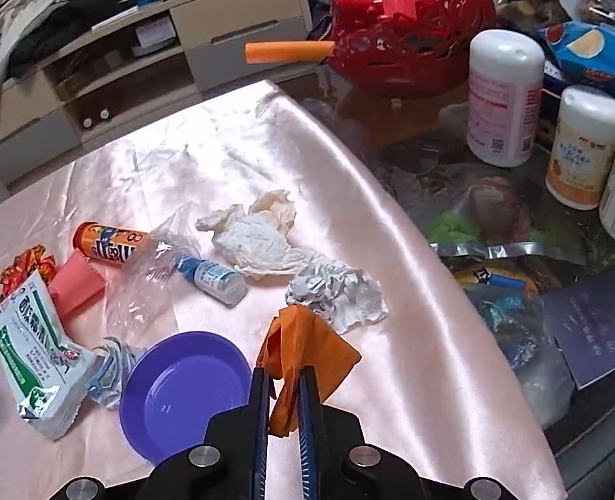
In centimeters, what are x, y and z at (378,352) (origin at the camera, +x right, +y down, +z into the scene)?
(3.7, 5.2, 19.6)

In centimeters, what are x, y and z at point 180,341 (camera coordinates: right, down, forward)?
(-7.2, 5.1, 21.1)

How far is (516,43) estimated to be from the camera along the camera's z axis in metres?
0.228

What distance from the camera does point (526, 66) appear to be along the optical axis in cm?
22.8

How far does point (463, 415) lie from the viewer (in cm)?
15.6

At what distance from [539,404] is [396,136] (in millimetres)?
270

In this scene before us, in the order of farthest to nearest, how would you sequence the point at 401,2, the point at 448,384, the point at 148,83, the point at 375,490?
the point at 148,83 > the point at 401,2 > the point at 448,384 > the point at 375,490

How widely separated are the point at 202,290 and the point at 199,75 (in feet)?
4.417

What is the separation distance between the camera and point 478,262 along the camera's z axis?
36.7 centimetres

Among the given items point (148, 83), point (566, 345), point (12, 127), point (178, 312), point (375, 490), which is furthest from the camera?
point (148, 83)

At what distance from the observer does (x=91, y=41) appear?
3.734 feet

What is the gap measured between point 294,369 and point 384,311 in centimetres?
11.0

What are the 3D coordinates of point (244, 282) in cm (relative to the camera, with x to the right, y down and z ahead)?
(-3.9, 2.0, 24.0)

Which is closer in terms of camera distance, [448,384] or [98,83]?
[448,384]

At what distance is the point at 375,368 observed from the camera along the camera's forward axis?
7.51 inches

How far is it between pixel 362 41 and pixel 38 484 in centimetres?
42.4

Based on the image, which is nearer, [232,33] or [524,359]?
[524,359]

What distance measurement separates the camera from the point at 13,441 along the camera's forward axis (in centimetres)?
18.7

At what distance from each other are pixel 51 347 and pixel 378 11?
1.392ft

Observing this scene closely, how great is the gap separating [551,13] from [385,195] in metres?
0.280

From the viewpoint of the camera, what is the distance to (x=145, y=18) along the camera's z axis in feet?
3.826

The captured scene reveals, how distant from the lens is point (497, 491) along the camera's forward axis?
0.203 feet

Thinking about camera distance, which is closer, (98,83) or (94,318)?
(94,318)
